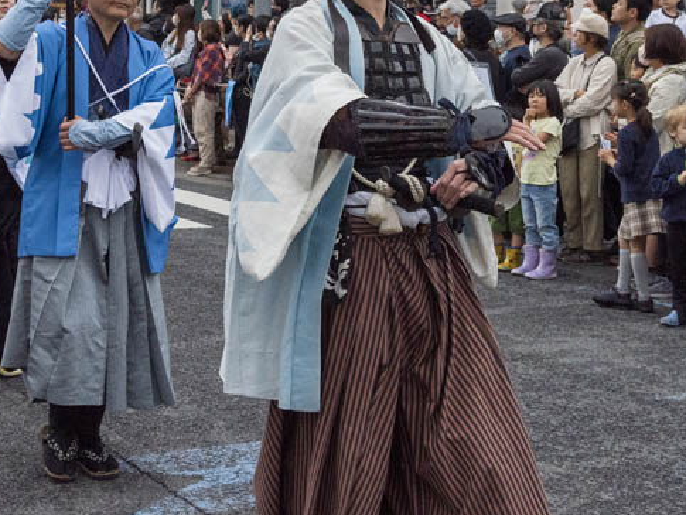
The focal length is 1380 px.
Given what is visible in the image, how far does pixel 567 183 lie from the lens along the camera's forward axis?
992cm

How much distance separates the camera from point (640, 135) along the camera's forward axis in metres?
8.28

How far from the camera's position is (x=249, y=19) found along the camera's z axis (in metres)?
16.1

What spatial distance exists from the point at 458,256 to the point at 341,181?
0.41 m

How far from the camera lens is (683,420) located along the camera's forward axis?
5682 mm

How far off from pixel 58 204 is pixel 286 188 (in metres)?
1.76

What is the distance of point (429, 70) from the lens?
3529 mm

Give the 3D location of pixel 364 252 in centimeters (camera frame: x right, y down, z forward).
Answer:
(5, -1, 337)

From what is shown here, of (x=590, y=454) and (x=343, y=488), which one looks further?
(x=590, y=454)

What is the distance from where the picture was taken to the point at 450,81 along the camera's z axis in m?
3.56

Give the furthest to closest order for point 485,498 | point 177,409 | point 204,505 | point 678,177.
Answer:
point 678,177
point 177,409
point 204,505
point 485,498

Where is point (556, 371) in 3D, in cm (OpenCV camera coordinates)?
(100, 53, 653)

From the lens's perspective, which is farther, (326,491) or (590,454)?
(590,454)

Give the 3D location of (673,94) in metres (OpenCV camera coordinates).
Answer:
(2.05, -1.01, 8.56)

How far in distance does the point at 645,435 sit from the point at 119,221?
2.21 meters

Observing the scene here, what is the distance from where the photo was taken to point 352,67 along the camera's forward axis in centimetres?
335

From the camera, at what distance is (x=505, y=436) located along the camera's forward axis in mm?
3320

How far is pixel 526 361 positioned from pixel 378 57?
3558 millimetres

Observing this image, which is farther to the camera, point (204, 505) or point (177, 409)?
point (177, 409)

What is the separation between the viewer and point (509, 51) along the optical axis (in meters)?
10.5

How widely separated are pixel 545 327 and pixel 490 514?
4430mm

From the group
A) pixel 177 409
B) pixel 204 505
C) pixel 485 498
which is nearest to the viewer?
pixel 485 498

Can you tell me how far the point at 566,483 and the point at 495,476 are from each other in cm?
167
